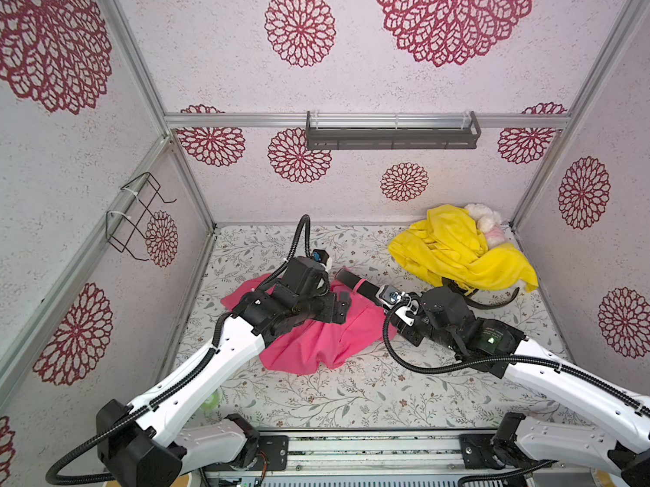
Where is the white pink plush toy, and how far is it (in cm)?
(488, 220), 102.5 cm
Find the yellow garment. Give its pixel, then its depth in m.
(448, 245), 1.010 m
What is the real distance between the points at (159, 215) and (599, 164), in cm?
125.1
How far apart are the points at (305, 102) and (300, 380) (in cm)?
77.1
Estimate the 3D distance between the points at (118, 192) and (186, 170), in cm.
29.9
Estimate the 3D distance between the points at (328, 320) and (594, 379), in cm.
44.1
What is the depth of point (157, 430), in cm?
39.2
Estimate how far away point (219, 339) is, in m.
0.473
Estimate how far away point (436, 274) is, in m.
1.025
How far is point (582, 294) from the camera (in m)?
0.943
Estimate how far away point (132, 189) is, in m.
0.797
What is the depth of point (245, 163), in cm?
106.8
